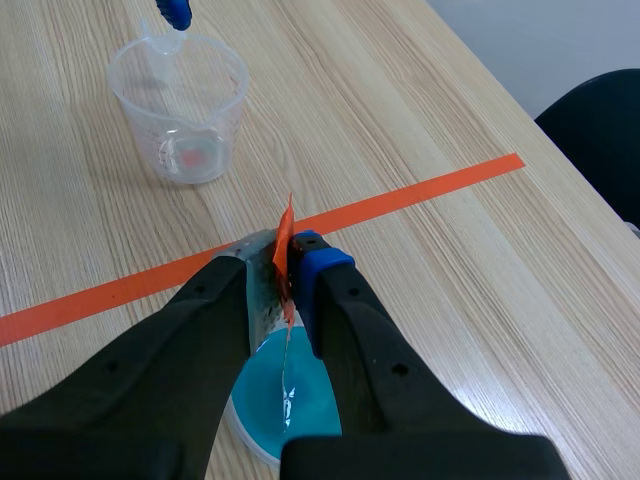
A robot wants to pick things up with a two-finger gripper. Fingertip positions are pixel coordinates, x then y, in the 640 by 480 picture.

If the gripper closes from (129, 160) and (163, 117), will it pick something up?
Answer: Yes

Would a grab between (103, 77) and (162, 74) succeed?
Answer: No

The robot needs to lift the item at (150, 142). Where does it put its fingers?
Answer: [[97, 77], [166, 93]]

